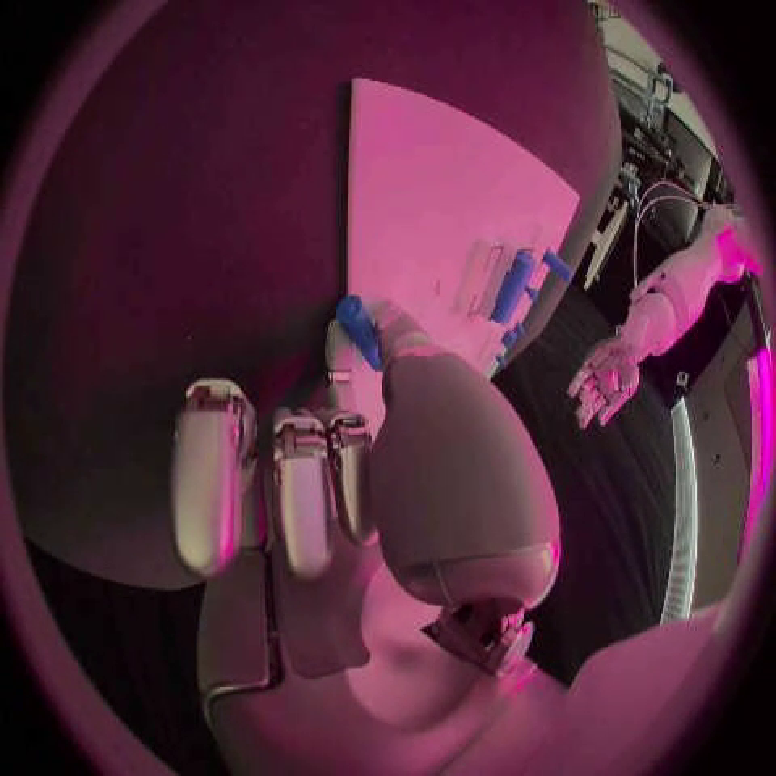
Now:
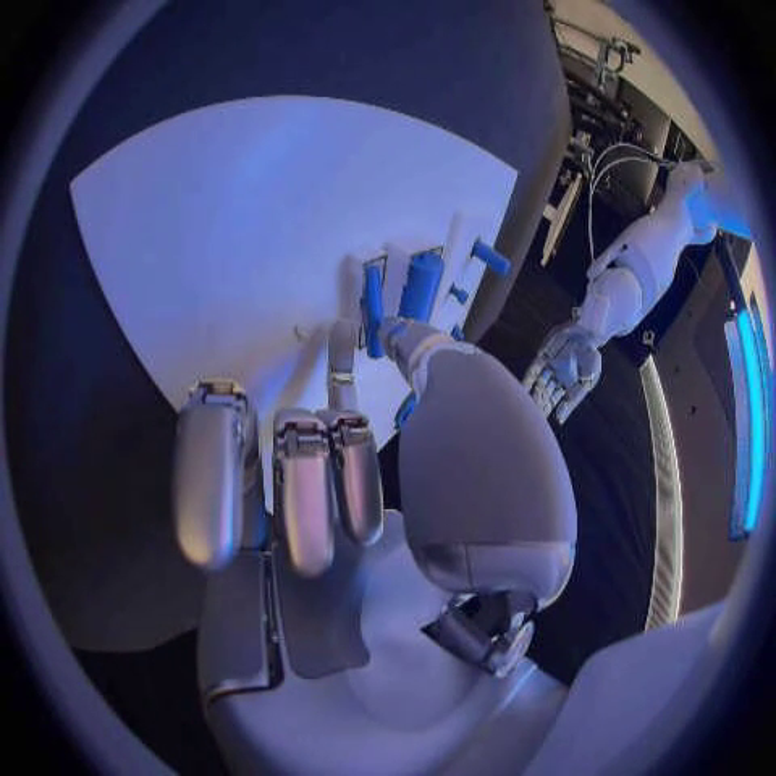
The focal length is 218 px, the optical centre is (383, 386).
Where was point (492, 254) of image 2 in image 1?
[557, 262]
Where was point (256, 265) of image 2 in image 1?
[441, 213]
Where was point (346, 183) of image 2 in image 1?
[495, 180]
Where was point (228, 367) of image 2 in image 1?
[398, 284]
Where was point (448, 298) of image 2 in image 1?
[523, 294]
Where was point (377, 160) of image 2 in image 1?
[511, 171]
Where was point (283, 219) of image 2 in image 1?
[463, 189]
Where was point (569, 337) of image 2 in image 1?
[612, 350]
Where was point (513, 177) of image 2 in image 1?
[575, 197]
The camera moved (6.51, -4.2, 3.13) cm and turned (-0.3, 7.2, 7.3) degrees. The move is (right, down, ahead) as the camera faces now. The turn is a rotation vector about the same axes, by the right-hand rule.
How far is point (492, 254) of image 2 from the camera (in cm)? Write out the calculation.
Match in image 1: (557, 262)
Lens distortion: too large to triangulate
Depth by eye ~ 20.1 cm
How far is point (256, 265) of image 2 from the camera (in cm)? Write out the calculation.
Match in image 1: (441, 213)
Lens distortion: too large to triangulate
Depth by eye ~ 8.0 cm
